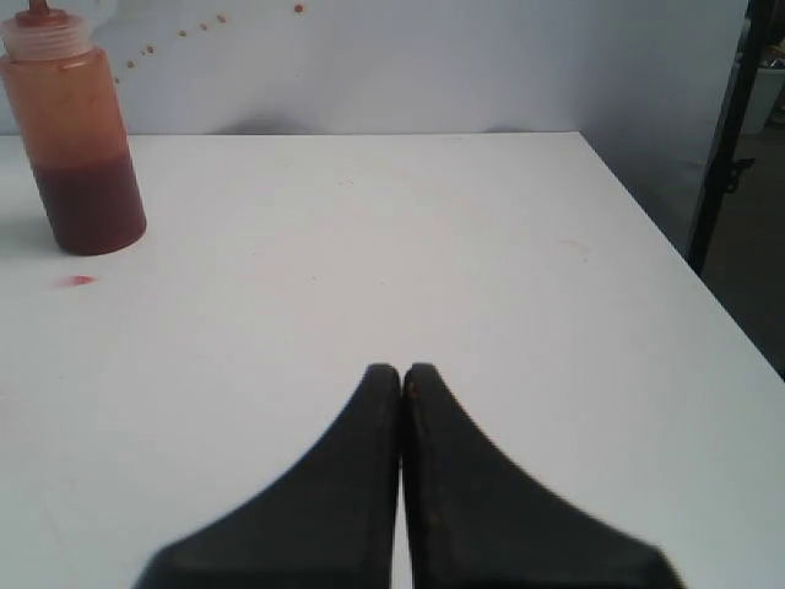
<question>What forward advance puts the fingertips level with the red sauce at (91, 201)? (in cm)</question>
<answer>31.8</answer>
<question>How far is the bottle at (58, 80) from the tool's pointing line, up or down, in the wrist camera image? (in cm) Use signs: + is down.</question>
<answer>-5.1</answer>
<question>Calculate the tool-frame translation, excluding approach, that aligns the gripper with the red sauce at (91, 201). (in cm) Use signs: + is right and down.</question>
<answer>[-20.8, 3.2]</answer>
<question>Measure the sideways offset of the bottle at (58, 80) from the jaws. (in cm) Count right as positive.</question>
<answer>-20.5</answer>
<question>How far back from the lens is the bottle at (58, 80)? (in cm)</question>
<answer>38.0</answer>
